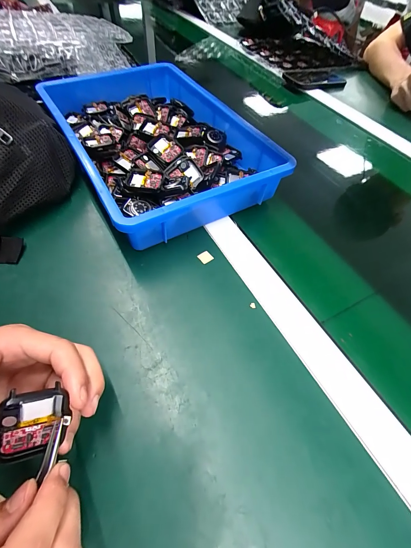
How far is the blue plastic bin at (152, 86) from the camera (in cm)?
41.6
